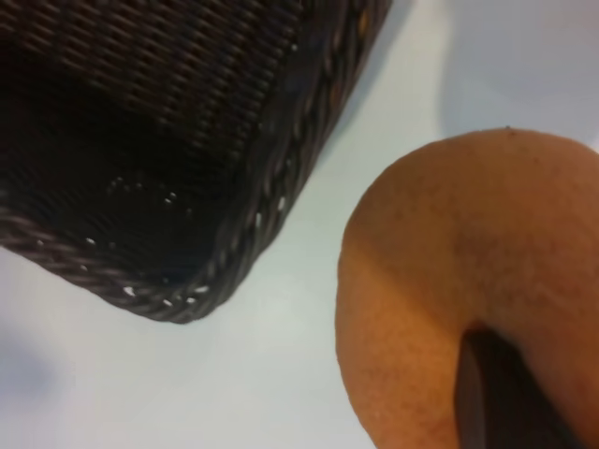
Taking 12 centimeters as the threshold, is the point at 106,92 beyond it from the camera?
yes
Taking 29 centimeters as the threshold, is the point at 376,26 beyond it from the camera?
no
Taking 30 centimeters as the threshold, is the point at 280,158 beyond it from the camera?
no
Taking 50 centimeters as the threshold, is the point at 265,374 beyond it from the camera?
no
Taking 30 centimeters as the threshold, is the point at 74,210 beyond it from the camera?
no
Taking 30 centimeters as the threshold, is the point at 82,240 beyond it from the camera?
no
